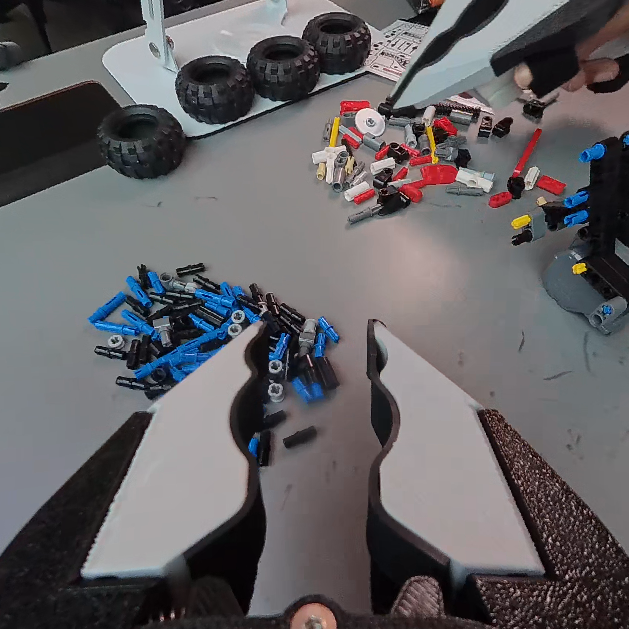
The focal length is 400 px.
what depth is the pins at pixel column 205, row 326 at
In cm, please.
Around 21.9cm

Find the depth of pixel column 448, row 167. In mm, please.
Around 290mm

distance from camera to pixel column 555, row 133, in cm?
Around 31.7cm

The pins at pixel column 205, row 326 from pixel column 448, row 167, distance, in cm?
Around 19.7cm

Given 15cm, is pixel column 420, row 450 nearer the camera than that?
Yep

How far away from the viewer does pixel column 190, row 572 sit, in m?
Around 0.058m

